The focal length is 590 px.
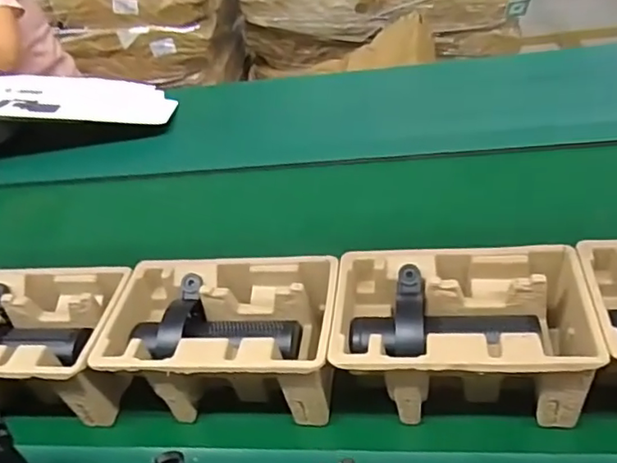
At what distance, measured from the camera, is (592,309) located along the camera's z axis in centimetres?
50.2

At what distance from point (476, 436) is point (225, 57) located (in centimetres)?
175.6

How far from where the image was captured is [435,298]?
565 millimetres

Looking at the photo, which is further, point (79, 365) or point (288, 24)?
point (288, 24)

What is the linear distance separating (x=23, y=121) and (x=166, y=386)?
781 mm

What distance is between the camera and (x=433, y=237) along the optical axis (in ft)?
2.571

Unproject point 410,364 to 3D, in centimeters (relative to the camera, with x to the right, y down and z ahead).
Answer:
(8.6, 11.1, 49.2)

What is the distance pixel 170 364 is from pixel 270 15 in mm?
1780

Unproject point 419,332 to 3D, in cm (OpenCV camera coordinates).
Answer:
(9.9, 9.0, 52.3)

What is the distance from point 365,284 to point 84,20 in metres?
1.689

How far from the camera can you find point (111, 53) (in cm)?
197.1

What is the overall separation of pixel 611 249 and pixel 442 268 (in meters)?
0.156

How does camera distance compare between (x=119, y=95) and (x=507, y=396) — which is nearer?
(x=507, y=396)

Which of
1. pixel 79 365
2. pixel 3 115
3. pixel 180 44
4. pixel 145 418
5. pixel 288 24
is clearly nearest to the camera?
pixel 79 365

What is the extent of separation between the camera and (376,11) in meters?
1.972

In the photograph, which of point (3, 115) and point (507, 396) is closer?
point (507, 396)

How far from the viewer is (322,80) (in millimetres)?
1391

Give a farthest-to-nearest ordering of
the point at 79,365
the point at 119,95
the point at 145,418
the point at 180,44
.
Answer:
the point at 180,44 > the point at 119,95 > the point at 145,418 > the point at 79,365

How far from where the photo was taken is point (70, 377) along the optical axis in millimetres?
543

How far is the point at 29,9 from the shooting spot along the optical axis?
1.421m

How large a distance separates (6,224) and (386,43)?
1290 millimetres

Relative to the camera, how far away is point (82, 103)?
1.164 meters

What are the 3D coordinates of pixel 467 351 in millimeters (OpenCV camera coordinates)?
(132, 100, 490)
